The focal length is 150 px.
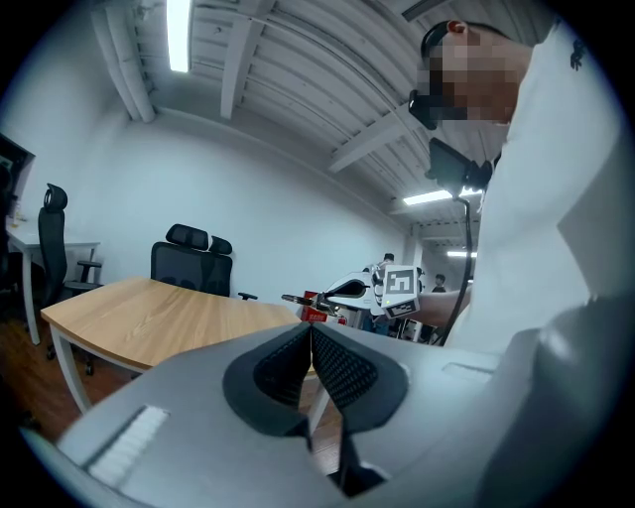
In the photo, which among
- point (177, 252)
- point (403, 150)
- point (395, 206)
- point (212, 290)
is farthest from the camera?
point (395, 206)

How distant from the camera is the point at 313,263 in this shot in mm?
1744

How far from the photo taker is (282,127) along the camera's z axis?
1.354 m

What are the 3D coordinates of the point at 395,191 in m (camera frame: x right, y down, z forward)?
(1.196, -0.937, 2.054)

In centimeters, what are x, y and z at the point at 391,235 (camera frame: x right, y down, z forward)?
(131.6, -31.0, 249.4)

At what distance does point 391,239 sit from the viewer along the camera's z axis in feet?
8.207

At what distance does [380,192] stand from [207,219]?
232.6 centimetres

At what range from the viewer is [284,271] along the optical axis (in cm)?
157.7

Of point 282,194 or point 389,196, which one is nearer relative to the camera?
point 282,194

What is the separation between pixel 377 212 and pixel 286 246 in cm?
155.4

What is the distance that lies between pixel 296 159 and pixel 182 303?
1.626m

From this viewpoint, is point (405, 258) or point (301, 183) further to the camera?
point (405, 258)

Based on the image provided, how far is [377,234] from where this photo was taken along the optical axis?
7.530 ft

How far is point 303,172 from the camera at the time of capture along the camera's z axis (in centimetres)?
160.6

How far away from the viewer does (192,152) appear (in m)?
1.004

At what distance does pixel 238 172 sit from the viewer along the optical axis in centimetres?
126.4

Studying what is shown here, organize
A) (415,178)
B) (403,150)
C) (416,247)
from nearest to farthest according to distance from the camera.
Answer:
(403,150) → (415,178) → (416,247)

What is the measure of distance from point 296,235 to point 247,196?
63.9cm

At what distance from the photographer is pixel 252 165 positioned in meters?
1.324

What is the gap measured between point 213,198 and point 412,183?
2.364m

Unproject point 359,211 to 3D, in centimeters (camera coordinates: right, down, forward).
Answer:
(61.1, -59.5, 207.5)

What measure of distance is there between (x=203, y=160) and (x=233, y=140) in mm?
363

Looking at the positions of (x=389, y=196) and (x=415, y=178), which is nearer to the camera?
(x=415, y=178)
